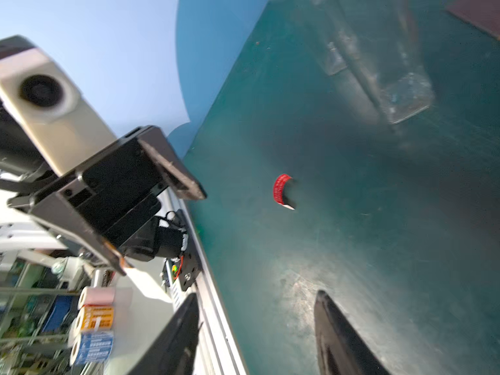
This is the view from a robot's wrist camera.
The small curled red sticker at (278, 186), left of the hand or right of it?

Right, as far as I can tell.

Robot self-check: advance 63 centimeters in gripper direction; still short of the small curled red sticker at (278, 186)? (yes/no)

No

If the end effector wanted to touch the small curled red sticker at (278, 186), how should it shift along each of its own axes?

The gripper should go 4.2 centimeters right, 8.0 centimeters down and 26.1 centimeters forward.

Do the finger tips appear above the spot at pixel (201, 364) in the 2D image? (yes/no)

Yes.

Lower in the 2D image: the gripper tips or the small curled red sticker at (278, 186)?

The gripper tips are lower in the 2D image.

